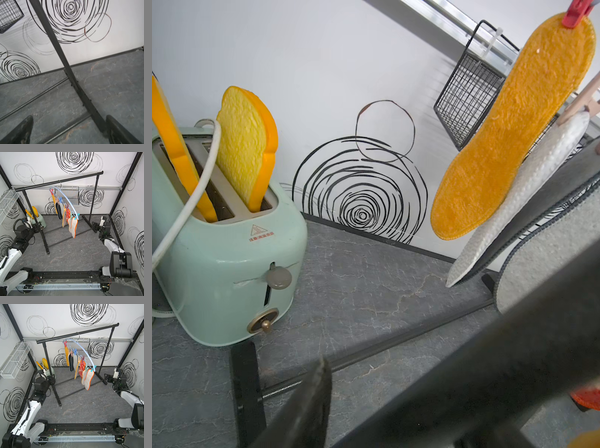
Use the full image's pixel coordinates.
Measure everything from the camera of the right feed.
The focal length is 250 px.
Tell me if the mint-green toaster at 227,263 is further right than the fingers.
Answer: No
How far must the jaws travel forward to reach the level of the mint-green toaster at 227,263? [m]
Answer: 0.129 metres in the pointing direction.
